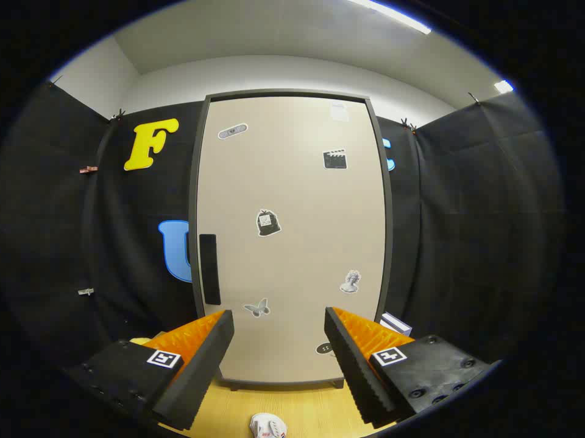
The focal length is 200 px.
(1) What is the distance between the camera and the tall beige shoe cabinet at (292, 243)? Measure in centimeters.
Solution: Somewhere near 34 cm.
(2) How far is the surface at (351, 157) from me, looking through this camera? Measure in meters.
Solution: The camera is 0.35 m from the surface at (351, 157).
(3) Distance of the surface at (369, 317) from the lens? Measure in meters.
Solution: Roughly 0.34 m from the viewpoint.
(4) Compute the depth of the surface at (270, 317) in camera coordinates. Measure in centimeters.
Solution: 34 cm.
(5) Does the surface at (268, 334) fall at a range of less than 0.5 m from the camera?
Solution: yes
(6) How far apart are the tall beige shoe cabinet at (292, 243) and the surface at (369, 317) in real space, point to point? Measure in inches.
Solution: 10 in
